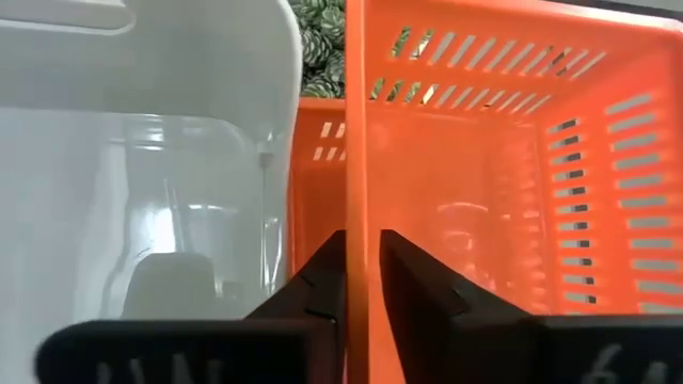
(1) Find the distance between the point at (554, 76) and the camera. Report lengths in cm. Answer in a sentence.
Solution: The point at (554, 76) is at a depth of 16.9 centimetres.
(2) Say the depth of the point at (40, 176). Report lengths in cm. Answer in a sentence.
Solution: From where the picture was taken, the point at (40, 176) is about 17.3 centimetres away.
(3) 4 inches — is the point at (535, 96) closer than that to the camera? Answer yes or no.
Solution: no
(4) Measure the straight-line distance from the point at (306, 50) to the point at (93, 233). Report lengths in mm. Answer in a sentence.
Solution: The straight-line distance between the point at (306, 50) and the point at (93, 233) is 162 millimetres.
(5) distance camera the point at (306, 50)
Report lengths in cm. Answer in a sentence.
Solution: Relative to the camera, the point at (306, 50) sits at a depth of 22.8 centimetres.
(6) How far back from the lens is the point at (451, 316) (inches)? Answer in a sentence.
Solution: The camera is separated from the point at (451, 316) by 2.4 inches.
